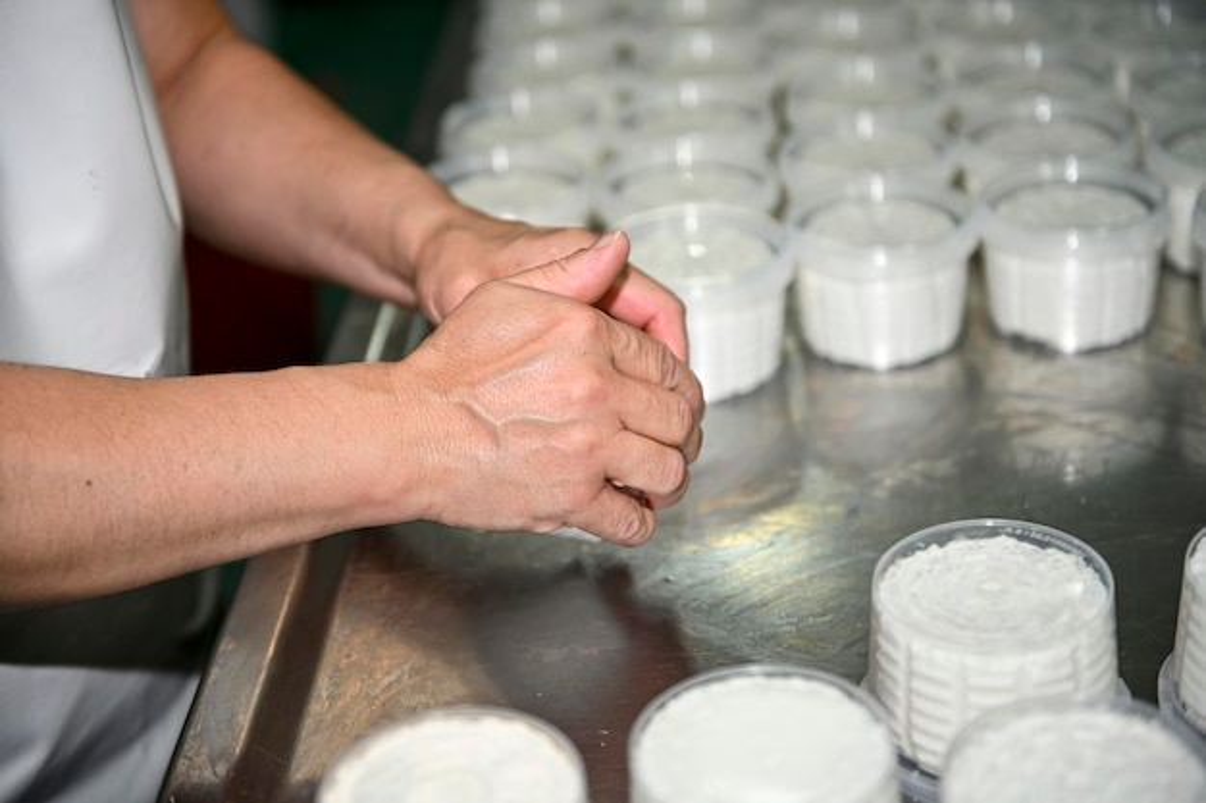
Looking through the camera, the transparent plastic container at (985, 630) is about 84 centimetres away.
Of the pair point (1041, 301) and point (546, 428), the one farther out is point (1041, 301).
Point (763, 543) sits 103 centimetres from the camera.
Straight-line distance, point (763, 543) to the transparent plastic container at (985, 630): 20 centimetres.
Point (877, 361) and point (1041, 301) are 8 centimetres apart.
